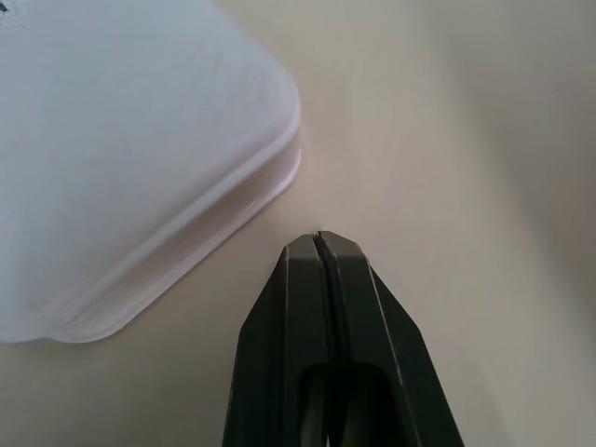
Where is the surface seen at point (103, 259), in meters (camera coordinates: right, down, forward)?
(-0.040, 0.008, 0.076)

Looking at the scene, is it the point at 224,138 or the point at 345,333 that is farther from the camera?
the point at 224,138

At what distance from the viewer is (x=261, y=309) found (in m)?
0.067

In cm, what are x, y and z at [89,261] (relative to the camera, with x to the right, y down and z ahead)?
(-4.3, 0.8, 7.6)

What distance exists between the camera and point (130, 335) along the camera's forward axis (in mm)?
90

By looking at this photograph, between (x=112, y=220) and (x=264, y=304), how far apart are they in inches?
1.51

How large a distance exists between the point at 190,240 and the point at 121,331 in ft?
0.097

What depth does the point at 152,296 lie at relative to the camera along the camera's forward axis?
90 mm

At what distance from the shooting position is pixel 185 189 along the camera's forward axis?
0.080 meters

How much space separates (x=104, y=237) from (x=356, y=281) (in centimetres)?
5.3

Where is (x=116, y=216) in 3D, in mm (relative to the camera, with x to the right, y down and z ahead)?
(-38, -1, 78)

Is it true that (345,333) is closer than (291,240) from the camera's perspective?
Yes

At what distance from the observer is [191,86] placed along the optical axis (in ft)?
0.295

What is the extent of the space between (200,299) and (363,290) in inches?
1.85

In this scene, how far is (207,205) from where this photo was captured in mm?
81

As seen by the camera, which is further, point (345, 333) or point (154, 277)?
point (154, 277)

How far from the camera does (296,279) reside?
68 mm

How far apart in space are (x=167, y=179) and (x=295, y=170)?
0.122 feet

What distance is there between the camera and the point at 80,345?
8.9cm

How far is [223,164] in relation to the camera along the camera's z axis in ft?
0.271
